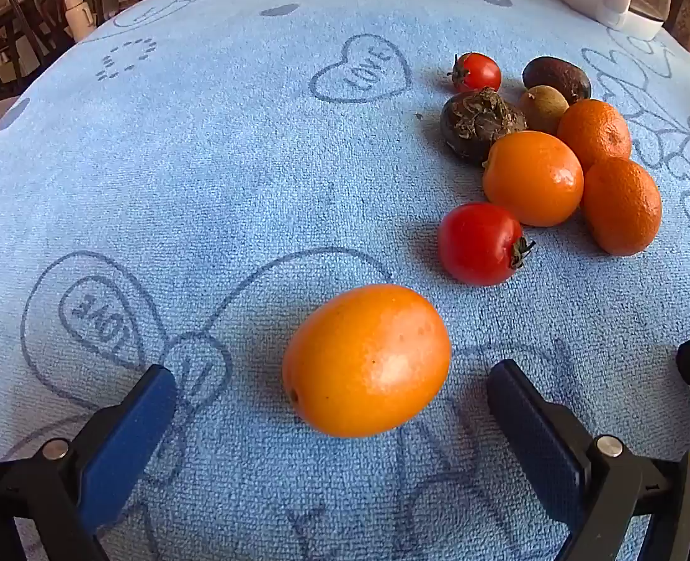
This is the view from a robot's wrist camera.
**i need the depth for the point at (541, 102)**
From the viewpoint of this photo, the point at (541, 102) is 158 mm away.

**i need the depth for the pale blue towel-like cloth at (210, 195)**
From the viewpoint of this photo, the pale blue towel-like cloth at (210, 195) is 150 mm away.

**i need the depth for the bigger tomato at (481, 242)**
From the viewpoint of this photo, the bigger tomato at (481, 242) is 112 mm away.

